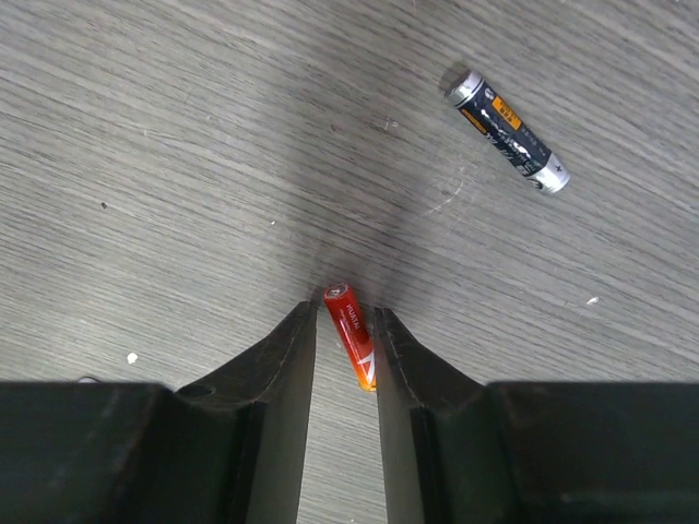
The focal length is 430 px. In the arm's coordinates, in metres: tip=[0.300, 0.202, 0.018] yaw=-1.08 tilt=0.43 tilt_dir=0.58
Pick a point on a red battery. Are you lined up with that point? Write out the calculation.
Red battery: at (341, 300)
Spot straight below the gripper: (343, 313)
Offset right in the picture: about 0.000 m
Offset up in the picture: about 0.009 m
Picture right, in the arm's axes = (cos(yaw), sin(yaw)) = (cos(-1.08), sin(-1.08)) = (0.471, -0.882)
Picture up, in the arm's axes = (-sin(yaw), cos(yaw)) = (0.882, 0.471)
Move = offset right * picture right + offset up * picture up = 0.000 * (0.471, -0.882) + 0.009 * (0.882, 0.471) = (0.008, 0.004) m
New position = tip + move = (0.300, 0.202) + (0.008, 0.004) = (0.308, 0.206) m
Distance to move = sqrt(0.008^2 + 0.004^2) = 0.009 m
Lined up (within 0.02 m)? 0.009 < 0.02, so yes
